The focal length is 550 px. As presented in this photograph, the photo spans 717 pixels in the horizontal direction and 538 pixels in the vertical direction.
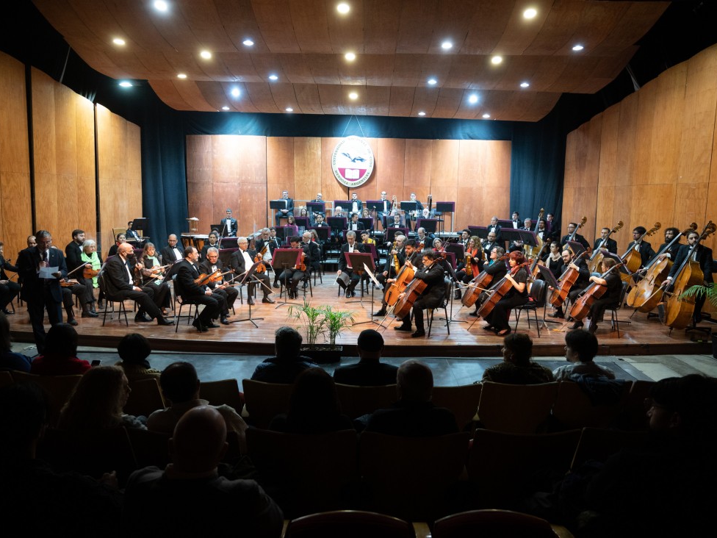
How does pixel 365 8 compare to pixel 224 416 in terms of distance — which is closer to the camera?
pixel 224 416

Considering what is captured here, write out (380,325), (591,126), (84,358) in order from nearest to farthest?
1. (84,358)
2. (380,325)
3. (591,126)

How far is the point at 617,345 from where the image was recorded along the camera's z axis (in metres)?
6.85

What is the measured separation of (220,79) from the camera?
12553 mm

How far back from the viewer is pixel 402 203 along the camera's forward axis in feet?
47.2

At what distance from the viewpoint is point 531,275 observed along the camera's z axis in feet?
26.2

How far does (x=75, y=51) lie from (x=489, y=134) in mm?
11174

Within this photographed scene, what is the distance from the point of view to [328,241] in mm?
13645

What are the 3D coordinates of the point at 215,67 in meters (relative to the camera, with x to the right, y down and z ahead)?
(-3.00, -4.23, 11.63)

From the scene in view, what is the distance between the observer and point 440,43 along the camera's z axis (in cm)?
970

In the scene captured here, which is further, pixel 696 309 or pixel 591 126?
pixel 591 126

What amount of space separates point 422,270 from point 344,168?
10.1m

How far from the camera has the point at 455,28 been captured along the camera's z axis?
357 inches

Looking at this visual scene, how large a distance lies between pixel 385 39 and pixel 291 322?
17.1ft

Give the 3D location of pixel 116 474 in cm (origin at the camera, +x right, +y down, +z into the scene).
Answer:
(-107, 90, 245)

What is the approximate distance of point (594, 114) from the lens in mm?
13801

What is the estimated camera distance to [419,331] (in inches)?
285

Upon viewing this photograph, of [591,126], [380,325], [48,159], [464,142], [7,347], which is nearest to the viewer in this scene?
[7,347]

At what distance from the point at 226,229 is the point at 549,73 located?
28.2ft

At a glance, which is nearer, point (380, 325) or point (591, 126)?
point (380, 325)

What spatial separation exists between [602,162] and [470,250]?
18.9 feet

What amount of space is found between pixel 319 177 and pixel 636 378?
40.6ft

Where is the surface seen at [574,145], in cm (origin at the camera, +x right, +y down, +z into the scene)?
(596, -339, 1513)
